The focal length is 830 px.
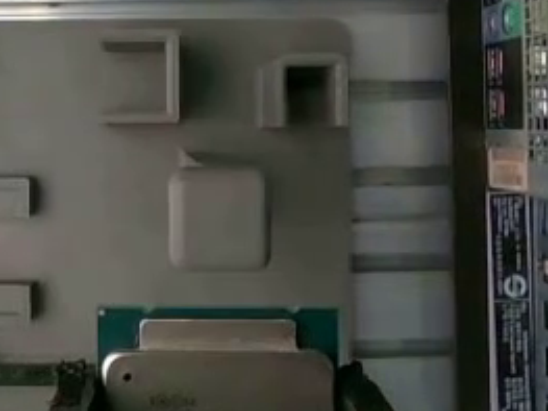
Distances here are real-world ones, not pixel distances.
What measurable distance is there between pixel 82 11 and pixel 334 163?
0.442ft

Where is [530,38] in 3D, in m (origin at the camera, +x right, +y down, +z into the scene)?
(0.099, -0.065, 0.331)

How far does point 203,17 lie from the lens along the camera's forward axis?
0.374 m

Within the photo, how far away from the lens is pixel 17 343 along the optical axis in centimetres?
37.0

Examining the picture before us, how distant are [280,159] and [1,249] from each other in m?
0.132

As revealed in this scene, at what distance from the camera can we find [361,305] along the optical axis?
396 mm

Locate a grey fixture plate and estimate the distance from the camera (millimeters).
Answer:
(17, 122), 360 millimeters

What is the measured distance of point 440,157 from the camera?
1.291 feet

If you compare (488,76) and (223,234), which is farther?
(488,76)

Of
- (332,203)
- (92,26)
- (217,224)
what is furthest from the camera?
(332,203)

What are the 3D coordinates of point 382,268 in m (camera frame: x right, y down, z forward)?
(0.048, 0.028, 0.395)

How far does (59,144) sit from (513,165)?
0.194 metres

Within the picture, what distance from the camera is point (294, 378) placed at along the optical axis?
0.155 m

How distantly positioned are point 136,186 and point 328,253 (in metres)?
0.092

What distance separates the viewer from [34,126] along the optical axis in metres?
0.362

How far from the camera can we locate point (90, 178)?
367 mm

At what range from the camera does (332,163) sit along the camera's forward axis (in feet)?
1.254

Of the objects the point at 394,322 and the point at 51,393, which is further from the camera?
the point at 394,322
